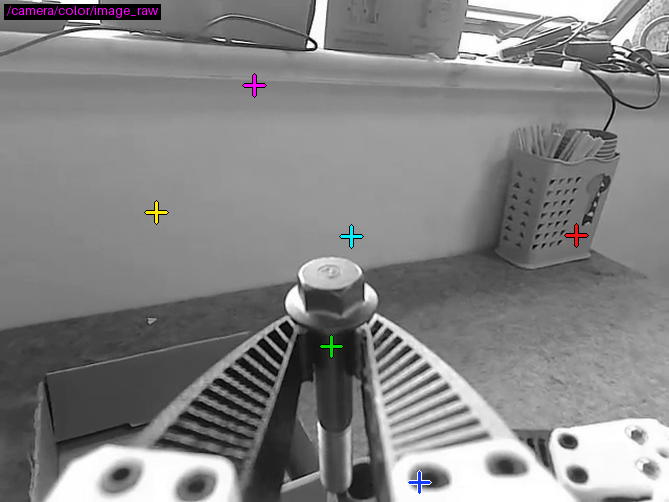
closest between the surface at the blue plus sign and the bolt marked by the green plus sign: the surface at the blue plus sign
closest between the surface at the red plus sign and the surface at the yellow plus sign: the surface at the yellow plus sign
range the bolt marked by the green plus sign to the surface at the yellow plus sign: 40.7 cm
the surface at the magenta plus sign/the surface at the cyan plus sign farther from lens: the surface at the cyan plus sign
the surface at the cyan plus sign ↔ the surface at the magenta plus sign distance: 22.2 cm
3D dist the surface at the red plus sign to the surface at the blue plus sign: 72.4 cm
